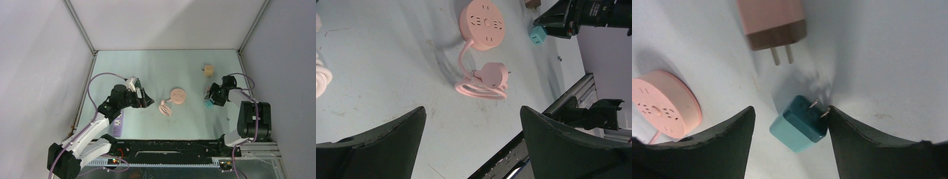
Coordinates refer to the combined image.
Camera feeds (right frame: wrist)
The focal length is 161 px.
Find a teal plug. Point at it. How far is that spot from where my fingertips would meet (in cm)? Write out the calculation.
Where the fingertips would meet: at (790, 109), depth ≈ 14.9 cm
Teal plug: at (798, 124), depth ≈ 13.5 cm
Forward = object depth − fingertip depth = 13.5 − 14.9 = -1.4 cm
Right of the fingertips ≈ 0.7 cm
Down from the fingertips ≈ 1.1 cm
Straight-line distance = √(forward² + right² + down²) = √((-1.4)² + 0.7² + 1.1²) = 1.9 cm
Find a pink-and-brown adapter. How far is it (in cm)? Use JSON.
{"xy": [775, 22], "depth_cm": 10.2}
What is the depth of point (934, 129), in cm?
12.5
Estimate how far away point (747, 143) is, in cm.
12.3
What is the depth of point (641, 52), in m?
0.219
